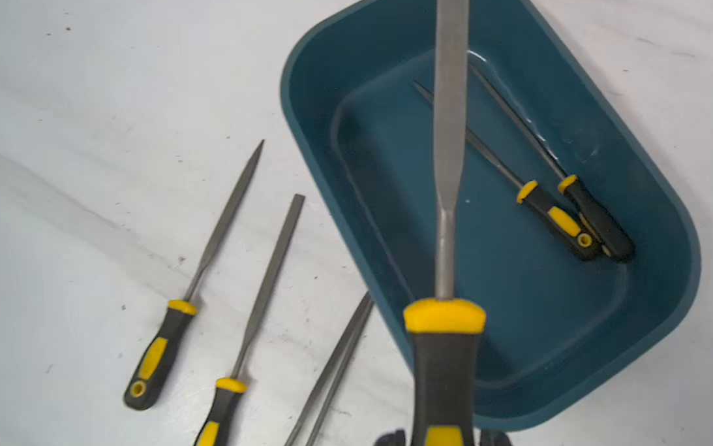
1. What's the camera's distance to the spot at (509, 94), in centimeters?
It's 31.3 centimeters away.
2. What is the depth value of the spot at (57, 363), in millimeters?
Around 322 millimeters.
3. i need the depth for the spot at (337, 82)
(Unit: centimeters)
31.9 centimeters, roughly.
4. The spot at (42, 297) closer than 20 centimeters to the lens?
nope
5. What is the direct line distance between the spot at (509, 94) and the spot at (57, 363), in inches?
I'd say 13.5 inches.
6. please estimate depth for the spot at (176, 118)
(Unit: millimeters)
Roughly 361 millimeters.
